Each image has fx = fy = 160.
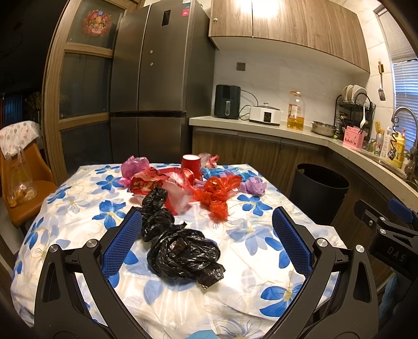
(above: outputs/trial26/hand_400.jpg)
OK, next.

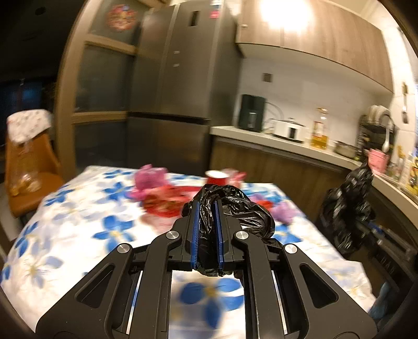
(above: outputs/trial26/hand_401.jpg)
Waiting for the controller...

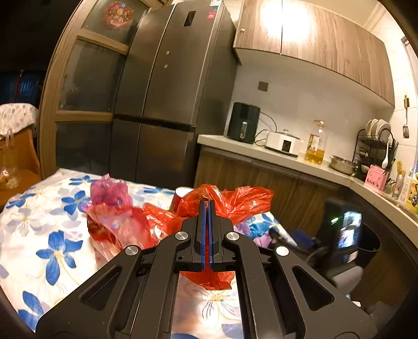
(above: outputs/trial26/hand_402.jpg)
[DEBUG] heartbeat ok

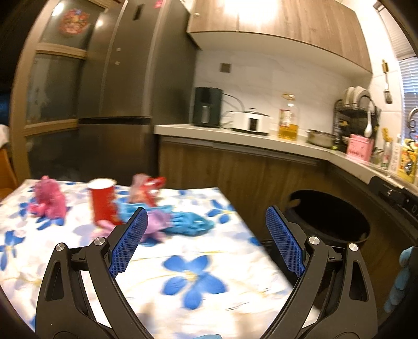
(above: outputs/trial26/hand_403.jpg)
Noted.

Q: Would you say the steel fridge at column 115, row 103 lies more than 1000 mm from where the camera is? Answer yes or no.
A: no
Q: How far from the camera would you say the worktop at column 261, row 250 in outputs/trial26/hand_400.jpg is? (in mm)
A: 261
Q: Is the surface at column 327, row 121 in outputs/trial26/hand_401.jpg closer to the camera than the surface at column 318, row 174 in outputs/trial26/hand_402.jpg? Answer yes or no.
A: no
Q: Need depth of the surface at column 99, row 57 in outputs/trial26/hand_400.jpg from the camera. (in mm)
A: 861
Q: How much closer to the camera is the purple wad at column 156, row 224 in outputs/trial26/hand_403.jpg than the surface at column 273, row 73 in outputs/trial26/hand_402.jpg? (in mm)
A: 956
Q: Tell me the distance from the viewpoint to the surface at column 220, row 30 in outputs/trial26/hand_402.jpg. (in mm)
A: 741
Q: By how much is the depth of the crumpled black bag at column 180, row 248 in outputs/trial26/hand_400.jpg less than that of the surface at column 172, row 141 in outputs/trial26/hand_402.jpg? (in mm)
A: 667
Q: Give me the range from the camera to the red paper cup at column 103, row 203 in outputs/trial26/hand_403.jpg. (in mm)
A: 226
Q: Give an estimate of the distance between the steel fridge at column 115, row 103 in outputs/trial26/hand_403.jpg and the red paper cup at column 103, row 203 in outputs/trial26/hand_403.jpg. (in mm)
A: 758
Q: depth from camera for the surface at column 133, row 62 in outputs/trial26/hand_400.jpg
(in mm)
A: 898
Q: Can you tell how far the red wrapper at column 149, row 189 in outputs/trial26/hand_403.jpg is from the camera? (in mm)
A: 340
